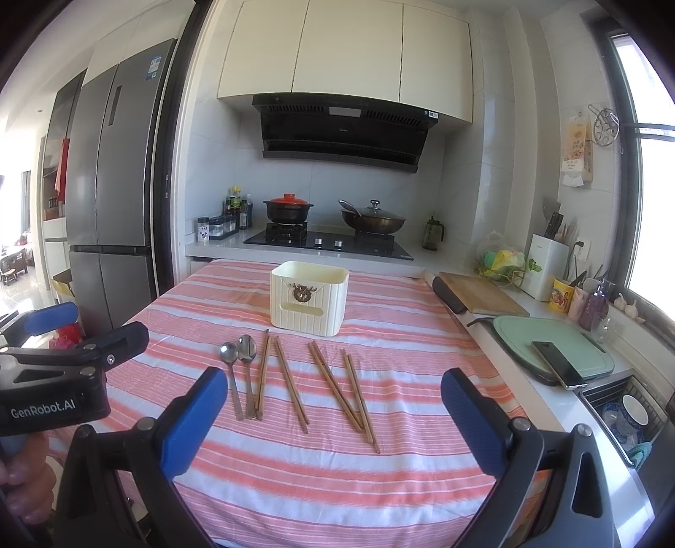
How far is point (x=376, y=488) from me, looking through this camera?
241 mm
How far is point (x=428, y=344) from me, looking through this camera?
568 mm
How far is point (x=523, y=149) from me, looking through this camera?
801 mm
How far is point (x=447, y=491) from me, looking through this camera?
229 mm
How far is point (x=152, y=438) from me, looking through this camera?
58 mm
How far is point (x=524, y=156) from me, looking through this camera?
807 mm
